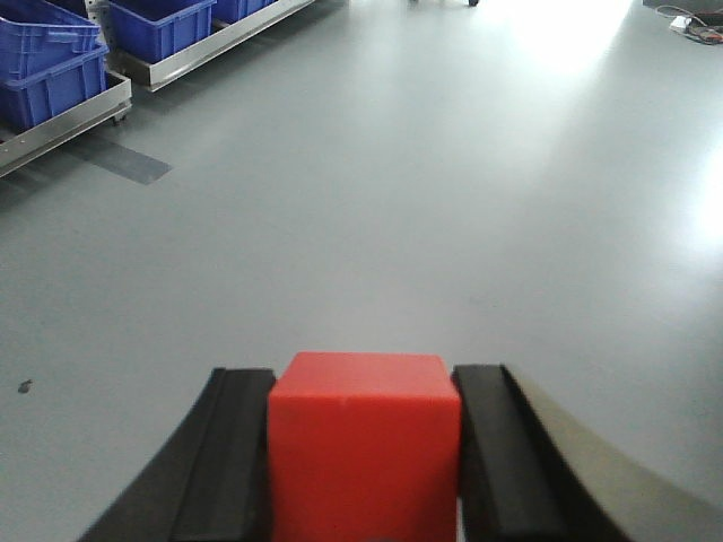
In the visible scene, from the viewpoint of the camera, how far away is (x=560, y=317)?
1.493 m

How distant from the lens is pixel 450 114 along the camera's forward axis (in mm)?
2313

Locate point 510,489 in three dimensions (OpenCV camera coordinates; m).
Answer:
(0.024, 0.038, 0.089)

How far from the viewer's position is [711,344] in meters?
1.453

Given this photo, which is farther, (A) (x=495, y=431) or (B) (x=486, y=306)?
(B) (x=486, y=306)

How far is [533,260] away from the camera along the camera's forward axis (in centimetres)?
166.1

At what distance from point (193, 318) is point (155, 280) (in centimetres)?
18.6

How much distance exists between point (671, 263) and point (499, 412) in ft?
5.986

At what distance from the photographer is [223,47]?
230.5cm

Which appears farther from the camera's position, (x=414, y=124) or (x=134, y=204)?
(x=414, y=124)

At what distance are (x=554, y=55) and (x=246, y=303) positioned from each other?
2.178 meters

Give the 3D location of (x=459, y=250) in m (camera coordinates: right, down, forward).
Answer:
(0.295, -0.003, 1.676)

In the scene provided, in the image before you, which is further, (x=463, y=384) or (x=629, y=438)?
(x=629, y=438)

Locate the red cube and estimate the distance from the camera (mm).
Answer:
(364, 446), 103 mm

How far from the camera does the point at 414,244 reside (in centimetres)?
168.5

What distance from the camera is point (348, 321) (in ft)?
4.719

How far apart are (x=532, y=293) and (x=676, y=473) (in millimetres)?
549

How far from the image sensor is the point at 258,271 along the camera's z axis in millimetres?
1555
